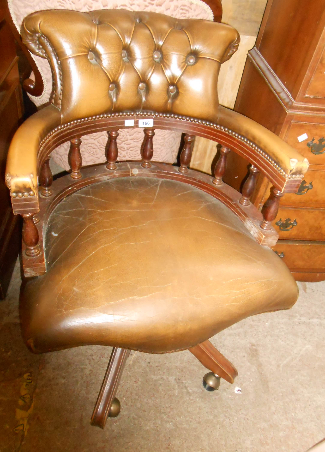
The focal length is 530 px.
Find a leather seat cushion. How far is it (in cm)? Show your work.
Position in the image: (147, 269)
Edge pixels: (25, 285), (280, 260)
Size in pixels = √((280 − 25)² + (285 − 260)²) = 256 px
Real size ≈ 50.6 cm
Depth = focal length × real size / size in pixels = 530 × 50.6 / 256 = 104.8 cm
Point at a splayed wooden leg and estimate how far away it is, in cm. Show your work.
Position in the image: (109, 388)
Edge pixels: (99, 426), (121, 348)
Size in pixels = √((121 − 99)² + (426 − 348)²) = 81 px
Real size ≈ 19.2 cm
Depth = focal length × real size / size in pixels = 530 × 19.2 / 81 = 125.6 cm
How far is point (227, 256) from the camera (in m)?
1.089
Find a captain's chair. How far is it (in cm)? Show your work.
Position in the image: (142, 209)
Edge pixels: (116, 412), (119, 10)
Size in pixels = √((119 − 116)² + (412 − 10)²) = 402 px
Real size ≈ 83.1 cm
Depth = focal length × real size / size in pixels = 530 × 83.1 / 402 = 109.6 cm
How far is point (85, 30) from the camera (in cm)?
108.4
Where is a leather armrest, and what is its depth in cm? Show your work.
Position in the image: (28, 154)
Edge pixels: (13, 211), (46, 106)
Size in pixels = √((46 − 13)² + (211 − 106)²) = 110 px
Real size ≈ 19.5 cm
Depth = focal length × real size / size in pixels = 530 × 19.5 / 110 = 94.0 cm
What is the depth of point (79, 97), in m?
1.104
